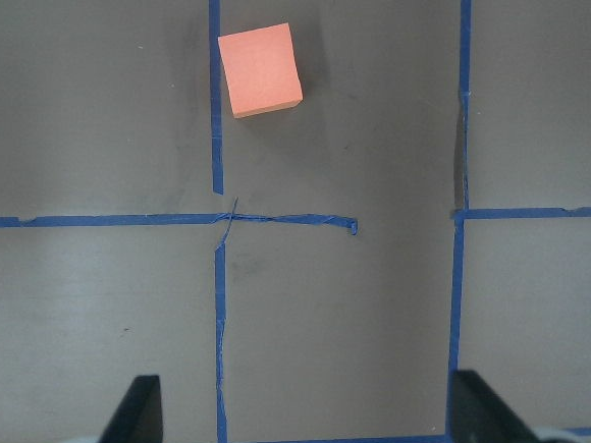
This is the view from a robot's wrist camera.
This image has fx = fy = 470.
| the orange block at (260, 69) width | 0.059 m |
